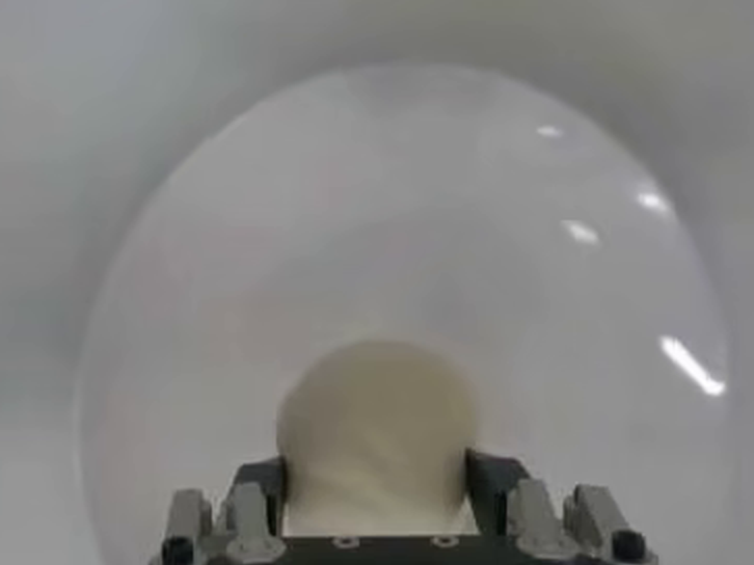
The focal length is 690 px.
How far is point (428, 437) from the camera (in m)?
0.228
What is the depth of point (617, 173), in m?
0.327
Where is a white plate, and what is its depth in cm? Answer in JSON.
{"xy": [177, 275], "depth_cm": 29.3}
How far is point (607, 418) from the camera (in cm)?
35.0
